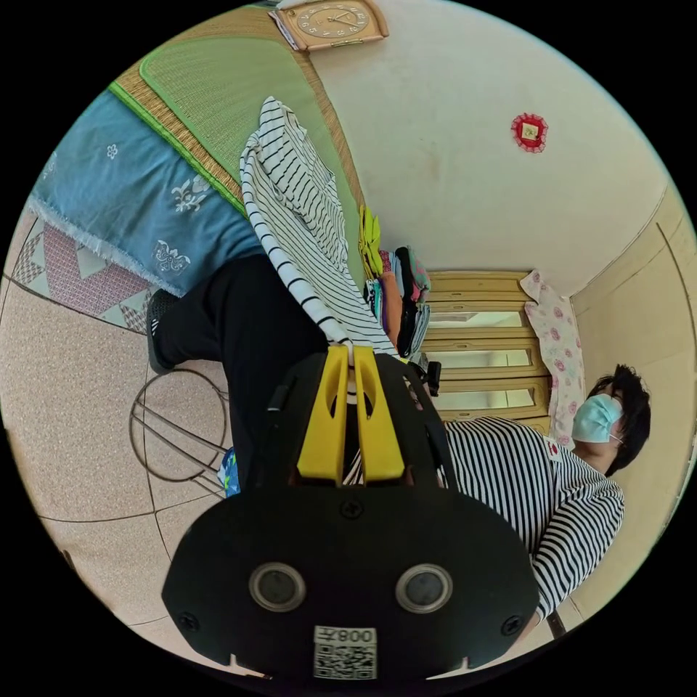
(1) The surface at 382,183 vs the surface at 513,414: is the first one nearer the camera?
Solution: yes
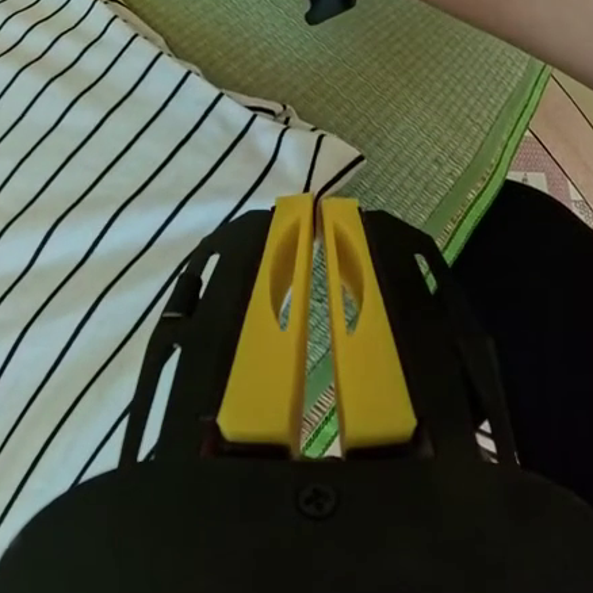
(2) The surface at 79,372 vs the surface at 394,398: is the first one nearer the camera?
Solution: no
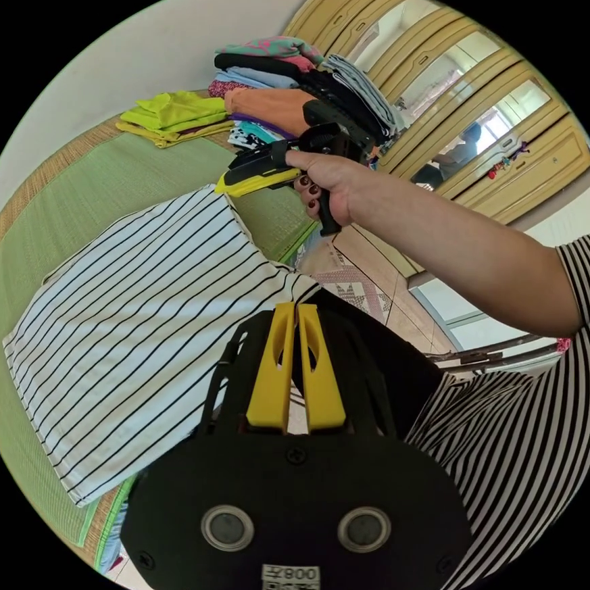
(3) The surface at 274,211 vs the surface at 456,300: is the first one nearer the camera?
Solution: yes
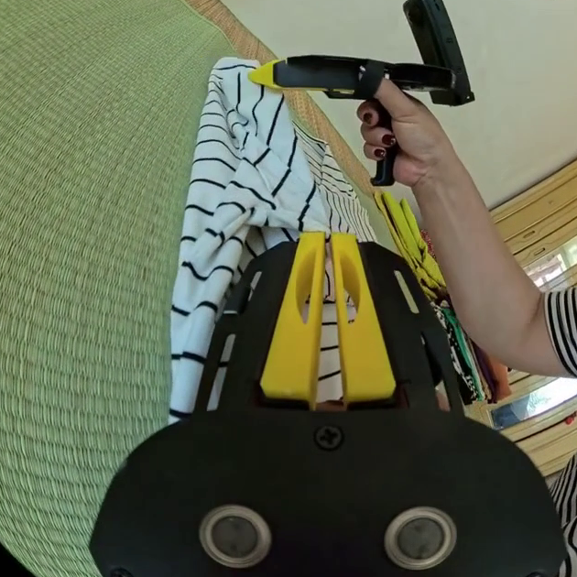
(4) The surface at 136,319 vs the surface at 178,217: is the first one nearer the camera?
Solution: yes
